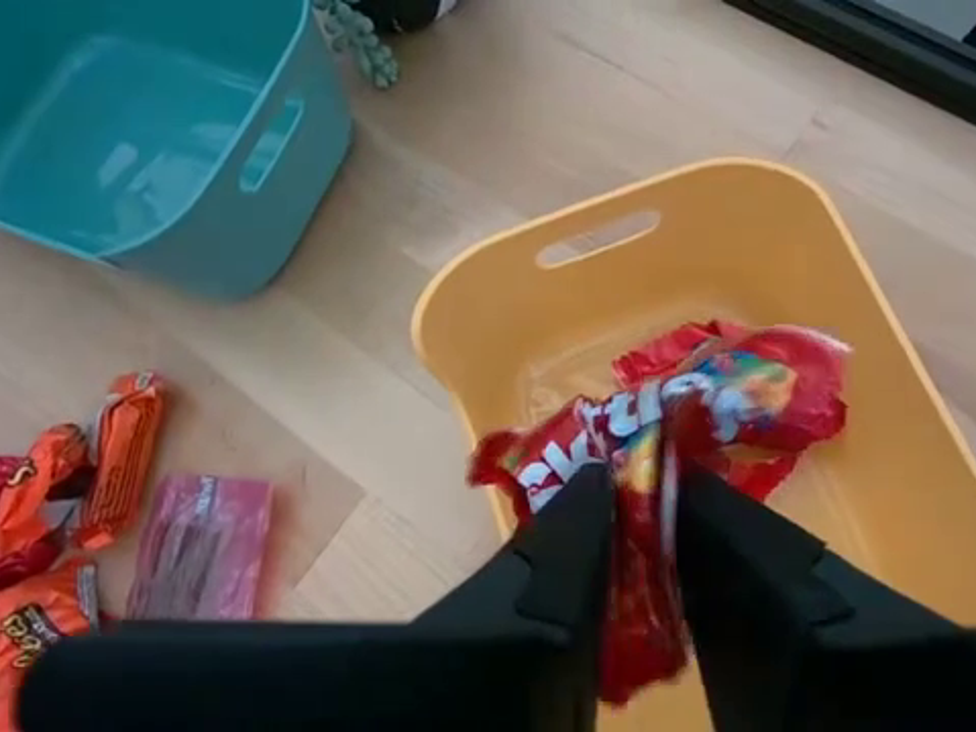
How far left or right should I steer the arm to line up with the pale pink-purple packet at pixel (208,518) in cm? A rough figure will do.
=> Left 17 centimeters
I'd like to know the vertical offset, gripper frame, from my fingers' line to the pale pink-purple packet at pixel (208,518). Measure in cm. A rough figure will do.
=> Down 10 centimeters
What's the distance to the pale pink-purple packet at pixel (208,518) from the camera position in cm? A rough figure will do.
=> 28 centimeters
